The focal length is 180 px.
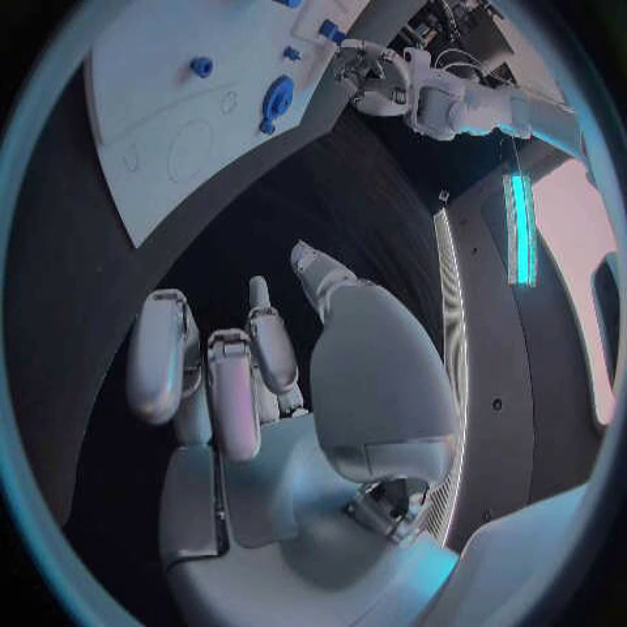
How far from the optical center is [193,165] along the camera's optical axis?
0.501 ft

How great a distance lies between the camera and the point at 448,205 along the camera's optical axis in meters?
2.175

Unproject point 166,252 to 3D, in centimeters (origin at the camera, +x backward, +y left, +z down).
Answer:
(-21.0, 21.4, -7.4)

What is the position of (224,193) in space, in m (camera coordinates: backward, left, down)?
(-0.274, 0.154, -0.176)

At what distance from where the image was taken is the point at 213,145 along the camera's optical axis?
160mm

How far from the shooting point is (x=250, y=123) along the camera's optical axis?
0.188 metres

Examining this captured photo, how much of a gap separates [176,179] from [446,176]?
10.741 feet

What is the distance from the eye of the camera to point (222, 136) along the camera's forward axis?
0.530ft

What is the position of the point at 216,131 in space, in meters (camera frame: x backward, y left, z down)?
(-0.146, 0.106, -0.169)

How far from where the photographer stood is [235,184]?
0.959ft

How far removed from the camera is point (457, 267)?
1613 mm

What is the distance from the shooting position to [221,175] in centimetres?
23.5

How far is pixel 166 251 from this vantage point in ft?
0.682
